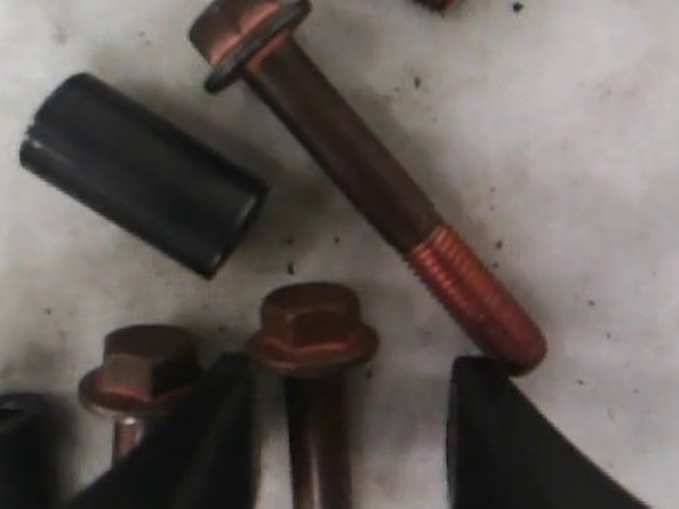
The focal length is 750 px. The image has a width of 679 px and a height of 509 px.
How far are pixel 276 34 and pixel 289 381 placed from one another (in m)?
0.06

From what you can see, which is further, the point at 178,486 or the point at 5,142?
the point at 5,142

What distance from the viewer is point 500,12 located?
11.9 centimetres

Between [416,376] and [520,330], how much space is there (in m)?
0.02

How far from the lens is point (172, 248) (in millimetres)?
114

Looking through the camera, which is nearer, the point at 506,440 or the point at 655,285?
the point at 506,440

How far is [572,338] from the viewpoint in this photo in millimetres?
128

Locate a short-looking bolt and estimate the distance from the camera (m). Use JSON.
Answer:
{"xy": [141, 372], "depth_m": 0.115}

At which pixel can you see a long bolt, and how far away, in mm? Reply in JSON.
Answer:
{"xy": [363, 173], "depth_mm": 115}

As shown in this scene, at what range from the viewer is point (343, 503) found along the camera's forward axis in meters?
0.13

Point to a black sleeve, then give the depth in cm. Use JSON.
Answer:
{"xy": [141, 173], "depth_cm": 11.0}

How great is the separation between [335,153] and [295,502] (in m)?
0.06

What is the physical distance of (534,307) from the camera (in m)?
0.13

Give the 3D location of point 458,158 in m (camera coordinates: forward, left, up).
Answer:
(0.123, -0.019, 0.016)

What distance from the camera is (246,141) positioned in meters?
0.12

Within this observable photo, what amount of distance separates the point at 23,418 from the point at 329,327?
5.0 centimetres

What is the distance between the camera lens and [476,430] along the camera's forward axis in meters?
0.10

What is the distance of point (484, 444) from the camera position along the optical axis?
0.10 metres

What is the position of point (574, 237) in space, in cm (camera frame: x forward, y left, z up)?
(12.5, -3.9, 0.3)

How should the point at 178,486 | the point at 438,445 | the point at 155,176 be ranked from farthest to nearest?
the point at 438,445 > the point at 155,176 > the point at 178,486
